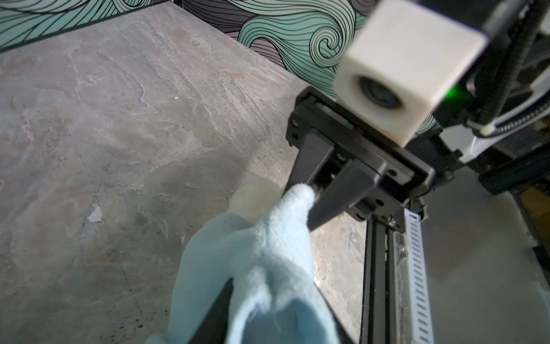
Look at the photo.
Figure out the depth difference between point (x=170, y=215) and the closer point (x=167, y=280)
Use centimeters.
3.9 cm.
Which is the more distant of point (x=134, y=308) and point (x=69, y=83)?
Point (x=69, y=83).
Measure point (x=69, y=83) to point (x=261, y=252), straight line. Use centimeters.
46.6 cm.
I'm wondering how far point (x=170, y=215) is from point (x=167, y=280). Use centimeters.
8.0 cm.
